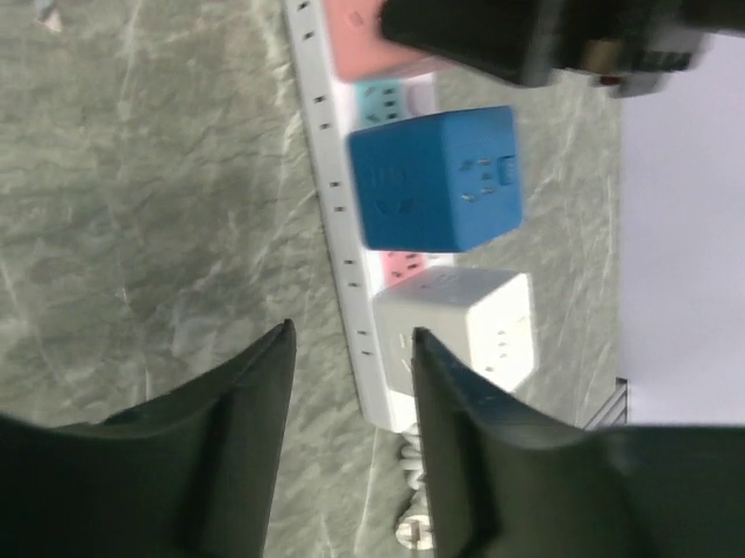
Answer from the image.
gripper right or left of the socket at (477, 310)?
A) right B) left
B
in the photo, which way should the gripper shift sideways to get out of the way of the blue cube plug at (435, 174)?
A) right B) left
B
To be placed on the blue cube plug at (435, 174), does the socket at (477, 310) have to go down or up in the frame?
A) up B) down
A
